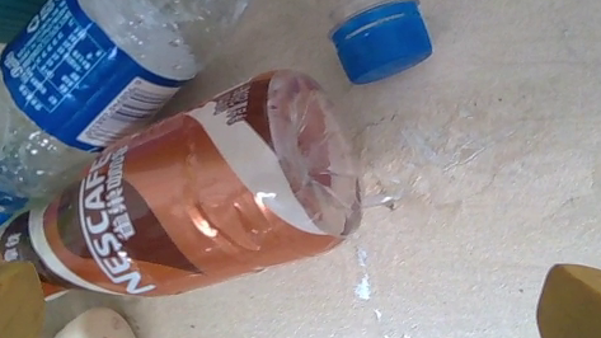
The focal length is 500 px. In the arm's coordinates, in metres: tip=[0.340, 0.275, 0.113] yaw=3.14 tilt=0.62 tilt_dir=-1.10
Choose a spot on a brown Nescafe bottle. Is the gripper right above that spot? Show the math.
Brown Nescafe bottle: pixel (240, 186)
Going straight down, the gripper lands at: (347, 238)
Offset right in the image ≈ -0.024 m
Offset up in the image ≈ 0.017 m
Image right, in the arm's axes = (cos(yaw), sin(yaw)) = (cos(3.14), sin(3.14)) = (-1.000, 0.002)
Image up, in the arm's axes = (-sin(yaw), cos(yaw)) = (-0.002, -1.000)
Move = offset right × image right + offset up × image up = -0.024 × (-1.000, 0.002) + 0.017 × (-0.002, -1.000) = (0.024, -0.017) m
Target = tip + move = (0.340, 0.275) + (0.024, -0.017) = (0.364, 0.258) m
Distance to move = √(0.024² + (-0.017)²) = 0.029 m
Lined up (within 0.02 m)? 0.029 ≥ 0.02, so no
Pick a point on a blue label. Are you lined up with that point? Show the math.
Blue label: pixel (79, 85)
Going straight down, the gripper lands at: (347, 238)
Offset right in the image ≈ -0.086 m
Offset up in the image ≈ 0.047 m
Image right, in the arm's axes = (cos(yaw), sin(yaw)) = (cos(3.14), sin(3.14)) = (-1.000, 0.002)
Image up, in the arm's axes = (-sin(yaw), cos(yaw)) = (-0.002, -1.000)
Move = offset right × image right + offset up × image up = -0.086 × (-1.000, 0.002) + 0.047 × (-0.002, -1.000) = (0.086, -0.047) m
Target = tip + move = (0.340, 0.275) + (0.086, -0.047) = (0.426, 0.228) m
Distance to move = √(0.086² + (-0.047)²) = 0.098 m
Lined up (within 0.02 m)? 0.098 ≥ 0.02, so no
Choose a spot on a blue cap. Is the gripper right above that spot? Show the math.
Blue cap: pixel (381, 41)
Going straight down, the gripper lands at: (347, 238)
Offset right in the image ≈ 0.009 m
Offset up in the image ≈ 0.060 m
Image right, in the arm's axes = (cos(yaw), sin(yaw)) = (cos(3.14), sin(3.14)) = (-1.000, 0.002)
Image up, in the arm's axes = (-sin(yaw), cos(yaw)) = (-0.002, -1.000)
Move = offset right × image right + offset up × image up = 0.009 × (-1.000, 0.002) + 0.060 × (-0.002, -1.000) = (-0.009, -0.060) m
Target = tip + move = (0.340, 0.275) + (-0.009, -0.060) = (0.331, 0.215) m
Distance to move = √((-0.009)² + (-0.060)²) = 0.061 m
Lined up (within 0.02 m)? 0.061 ≥ 0.02, so no
